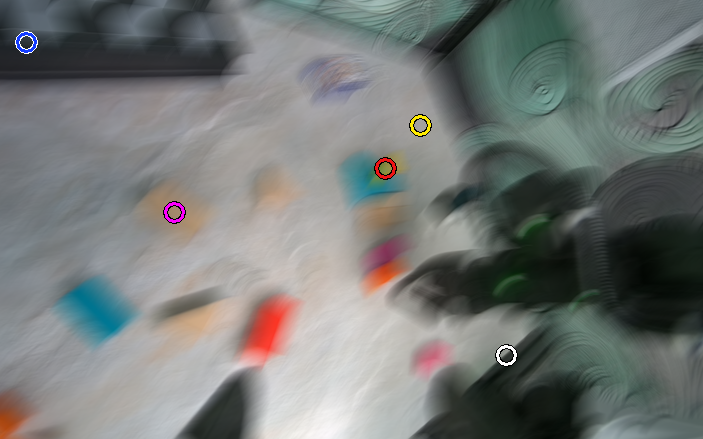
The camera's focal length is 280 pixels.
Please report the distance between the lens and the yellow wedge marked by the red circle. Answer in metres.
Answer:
0.497
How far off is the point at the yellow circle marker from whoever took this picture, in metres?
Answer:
0.650
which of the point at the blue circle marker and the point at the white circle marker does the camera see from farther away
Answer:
point at the white circle marker
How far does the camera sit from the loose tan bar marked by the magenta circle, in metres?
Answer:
0.291
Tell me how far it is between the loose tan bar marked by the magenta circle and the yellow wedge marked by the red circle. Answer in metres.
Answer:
0.331
